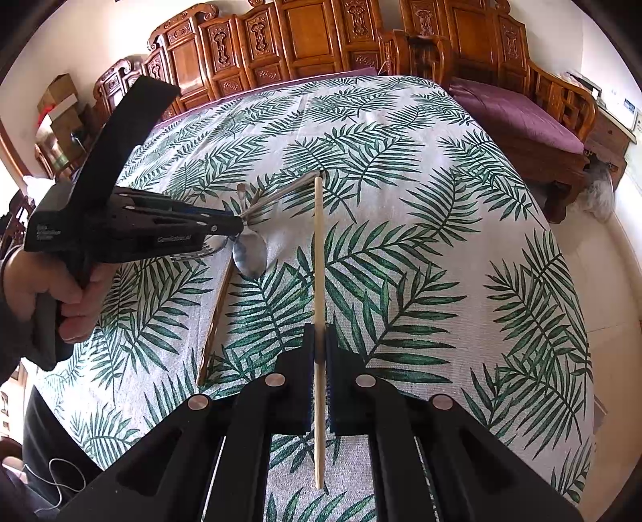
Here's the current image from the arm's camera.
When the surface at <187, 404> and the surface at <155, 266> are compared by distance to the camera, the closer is the surface at <187, 404>.
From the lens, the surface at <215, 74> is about 92.7 centimetres away.
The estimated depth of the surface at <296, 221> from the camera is 22.6 centimetres.
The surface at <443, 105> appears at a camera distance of 34.3 centimetres.
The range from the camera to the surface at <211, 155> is 35.1 centimetres.
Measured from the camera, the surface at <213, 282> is 20.5 centimetres away.
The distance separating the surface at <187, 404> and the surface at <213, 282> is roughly 15.6 centimetres.
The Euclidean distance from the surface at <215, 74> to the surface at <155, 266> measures 132.2 centimetres.
